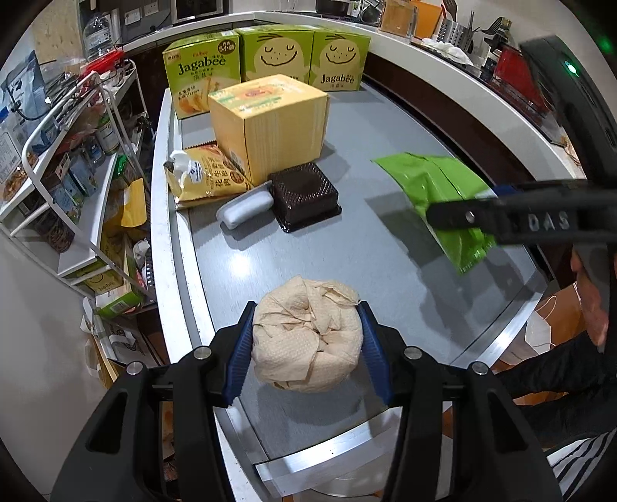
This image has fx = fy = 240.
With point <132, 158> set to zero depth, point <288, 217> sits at -49cm.
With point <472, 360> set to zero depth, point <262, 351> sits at -5cm.
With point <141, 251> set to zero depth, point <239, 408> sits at -54cm.
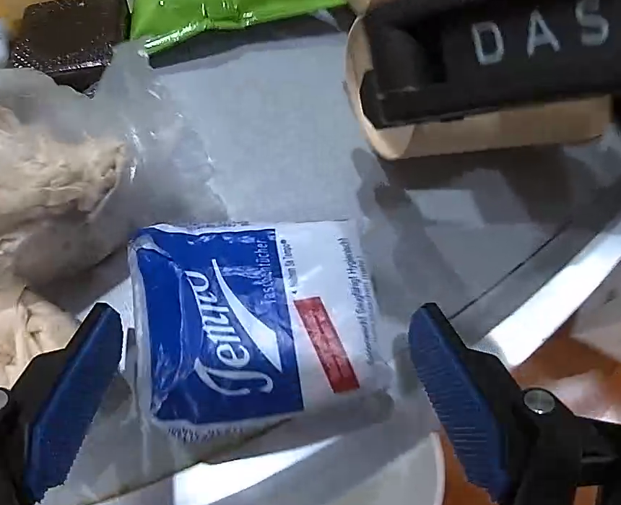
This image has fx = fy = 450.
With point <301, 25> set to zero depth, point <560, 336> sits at 78cm.
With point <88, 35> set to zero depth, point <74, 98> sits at -3cm.
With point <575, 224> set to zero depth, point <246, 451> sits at -5cm.
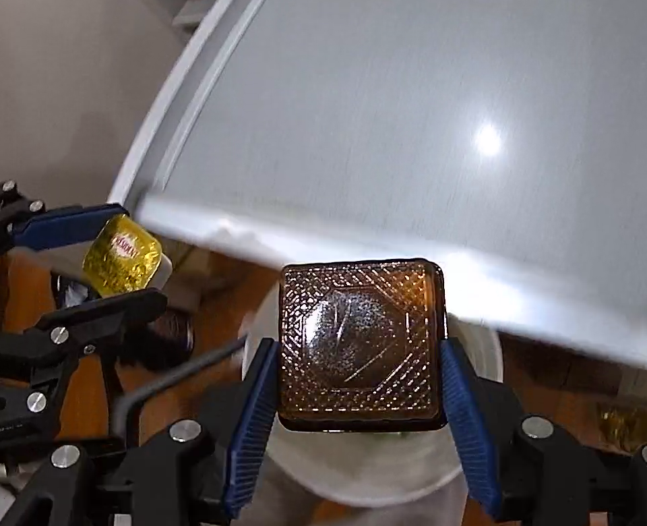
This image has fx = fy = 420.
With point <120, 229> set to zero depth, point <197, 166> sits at 8cm.
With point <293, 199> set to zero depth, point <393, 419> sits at -12cm.
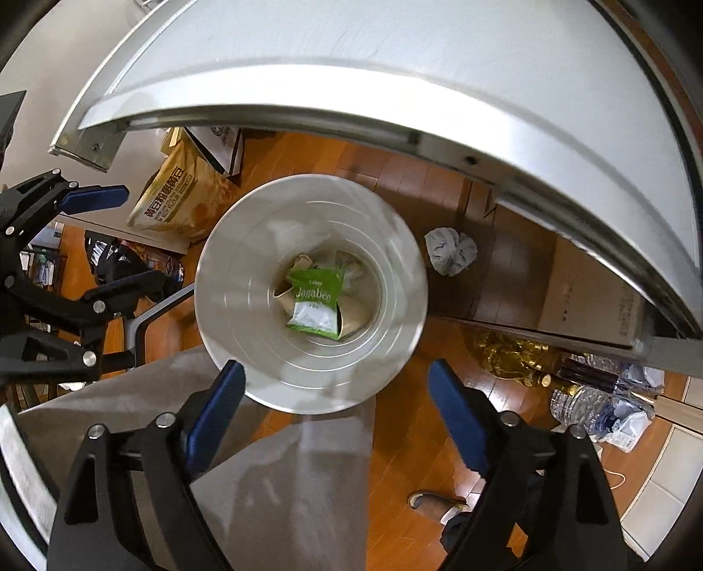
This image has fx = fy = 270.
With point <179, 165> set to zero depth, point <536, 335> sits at -35cm.
